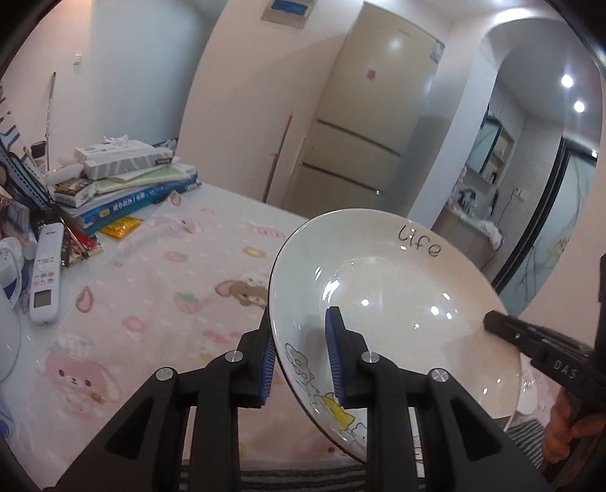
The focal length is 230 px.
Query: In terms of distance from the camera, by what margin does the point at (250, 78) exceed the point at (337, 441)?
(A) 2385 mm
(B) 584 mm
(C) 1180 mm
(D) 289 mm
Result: C
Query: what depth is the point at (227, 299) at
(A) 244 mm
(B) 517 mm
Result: A
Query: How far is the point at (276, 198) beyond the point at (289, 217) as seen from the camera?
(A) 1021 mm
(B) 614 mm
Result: A
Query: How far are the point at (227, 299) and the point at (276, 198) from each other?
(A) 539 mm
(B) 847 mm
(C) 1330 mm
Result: C
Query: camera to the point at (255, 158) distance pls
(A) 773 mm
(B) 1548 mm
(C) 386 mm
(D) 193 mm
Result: B
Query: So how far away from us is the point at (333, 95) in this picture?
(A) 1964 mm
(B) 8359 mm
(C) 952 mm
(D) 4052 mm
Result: C
